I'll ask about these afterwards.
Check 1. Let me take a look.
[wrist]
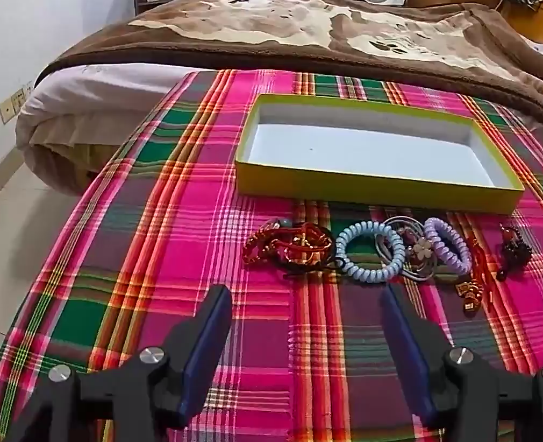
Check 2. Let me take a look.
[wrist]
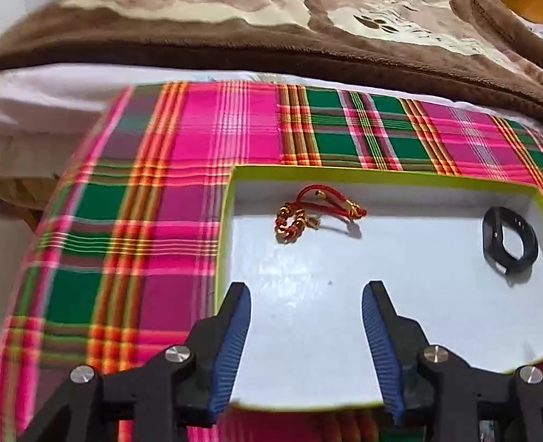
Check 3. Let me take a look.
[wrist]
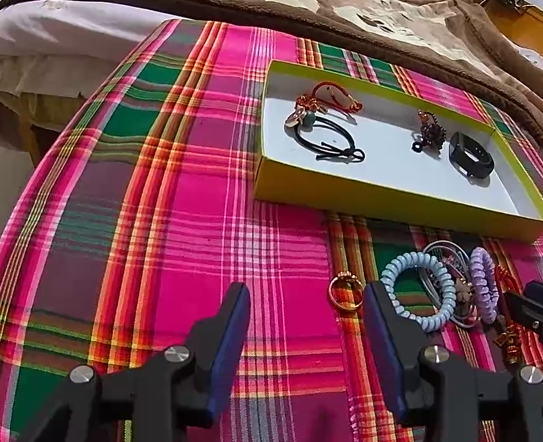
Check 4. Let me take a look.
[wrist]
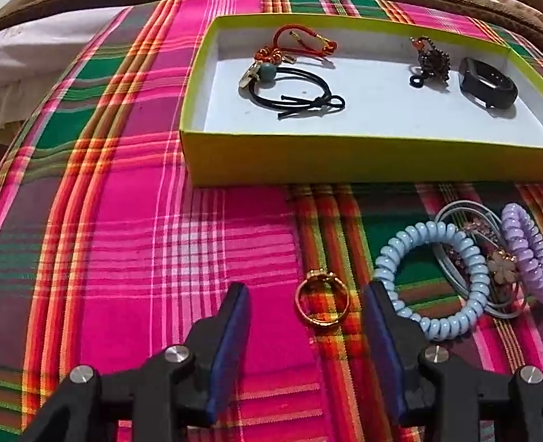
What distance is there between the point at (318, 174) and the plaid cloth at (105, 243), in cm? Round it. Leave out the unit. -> 11
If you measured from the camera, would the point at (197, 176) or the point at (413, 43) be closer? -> point at (197, 176)
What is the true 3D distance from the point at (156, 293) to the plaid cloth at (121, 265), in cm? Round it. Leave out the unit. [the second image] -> 3
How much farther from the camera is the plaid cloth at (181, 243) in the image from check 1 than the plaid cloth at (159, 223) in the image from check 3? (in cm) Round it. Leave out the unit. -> 7
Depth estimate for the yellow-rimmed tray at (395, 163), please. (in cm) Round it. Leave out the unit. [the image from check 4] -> 15
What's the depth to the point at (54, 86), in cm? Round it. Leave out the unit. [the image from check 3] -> 47
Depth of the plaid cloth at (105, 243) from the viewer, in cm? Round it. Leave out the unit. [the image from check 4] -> 14
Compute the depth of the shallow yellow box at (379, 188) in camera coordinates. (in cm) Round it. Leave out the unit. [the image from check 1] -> 27
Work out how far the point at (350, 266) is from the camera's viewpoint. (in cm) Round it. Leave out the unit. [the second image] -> 21
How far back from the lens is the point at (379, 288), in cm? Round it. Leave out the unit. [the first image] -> 22
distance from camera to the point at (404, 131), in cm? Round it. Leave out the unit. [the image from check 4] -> 18
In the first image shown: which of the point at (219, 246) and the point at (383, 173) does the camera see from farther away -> point at (383, 173)
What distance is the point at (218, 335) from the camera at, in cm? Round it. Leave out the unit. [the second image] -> 9
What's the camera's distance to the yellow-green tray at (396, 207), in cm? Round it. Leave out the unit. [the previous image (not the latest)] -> 21
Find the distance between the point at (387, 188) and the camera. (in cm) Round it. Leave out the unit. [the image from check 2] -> 23
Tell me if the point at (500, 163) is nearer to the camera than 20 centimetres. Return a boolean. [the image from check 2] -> False
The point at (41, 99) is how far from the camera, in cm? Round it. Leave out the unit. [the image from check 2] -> 38
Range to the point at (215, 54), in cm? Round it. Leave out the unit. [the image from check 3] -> 33
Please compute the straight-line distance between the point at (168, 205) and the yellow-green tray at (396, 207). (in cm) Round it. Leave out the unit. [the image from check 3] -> 15
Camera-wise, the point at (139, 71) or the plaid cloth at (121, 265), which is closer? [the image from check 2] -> plaid cloth at (121, 265)
